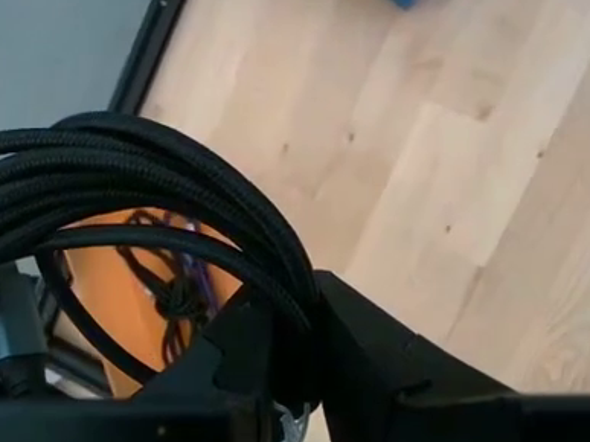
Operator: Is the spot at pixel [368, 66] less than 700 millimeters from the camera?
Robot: yep
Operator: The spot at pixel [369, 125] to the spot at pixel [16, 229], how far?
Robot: around 324 millimeters
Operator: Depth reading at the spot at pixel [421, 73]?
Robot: around 379 millimeters
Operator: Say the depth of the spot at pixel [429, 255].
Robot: around 388 millimeters
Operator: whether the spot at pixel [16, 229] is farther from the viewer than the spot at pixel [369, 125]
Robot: nope
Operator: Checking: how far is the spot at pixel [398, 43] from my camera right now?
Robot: around 379 millimeters
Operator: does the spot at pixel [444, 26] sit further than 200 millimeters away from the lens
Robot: yep
